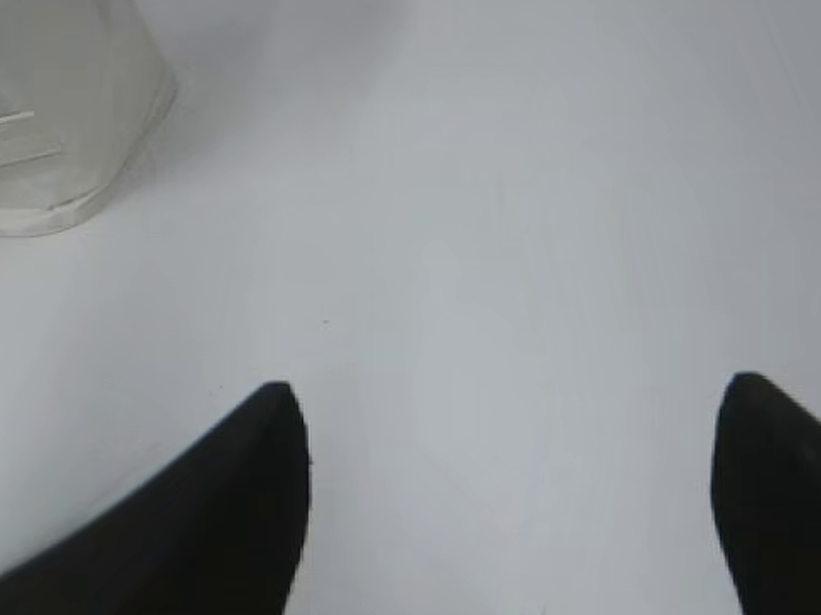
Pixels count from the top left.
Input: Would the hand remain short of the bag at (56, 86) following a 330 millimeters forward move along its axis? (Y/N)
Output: N
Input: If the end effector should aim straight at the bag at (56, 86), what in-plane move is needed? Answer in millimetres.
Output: Adjust 172 millimeters to the left and 6 millimeters up.
